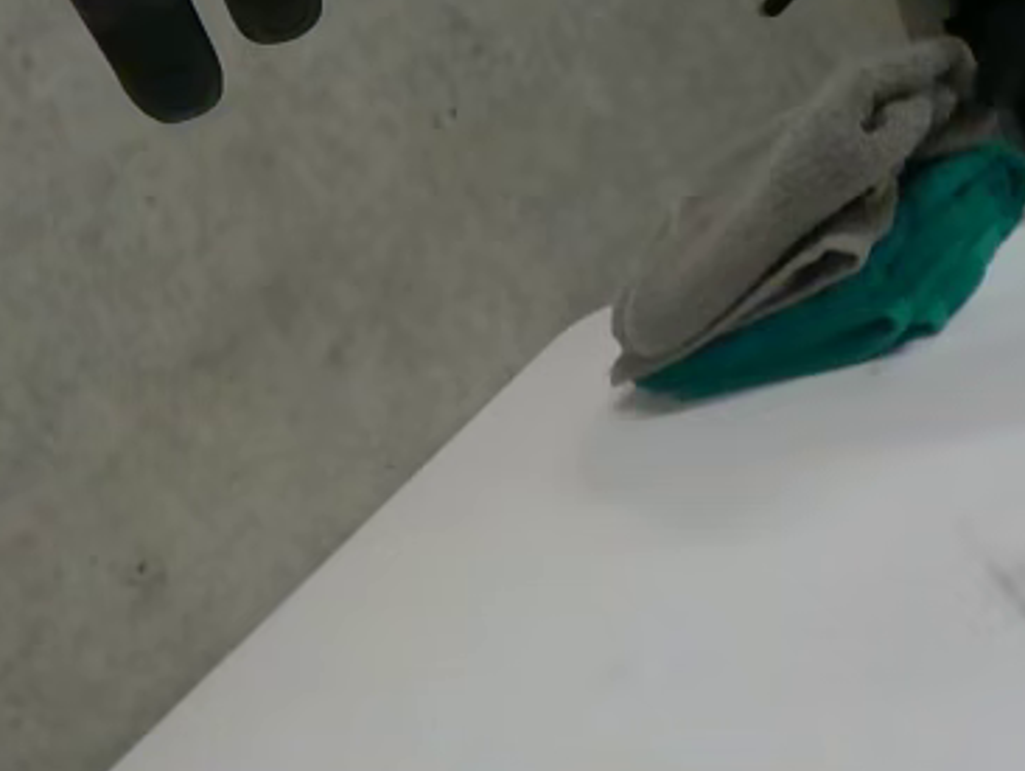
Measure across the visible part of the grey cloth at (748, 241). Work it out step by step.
Actual size: about 23.0 cm
Edges: (617, 335), (969, 86)
Apparent size = sqrt((969 - 617)^2 + (335 - 86)^2) = 431 px
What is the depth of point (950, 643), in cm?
35.5
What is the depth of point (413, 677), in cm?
52.2
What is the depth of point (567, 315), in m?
0.98
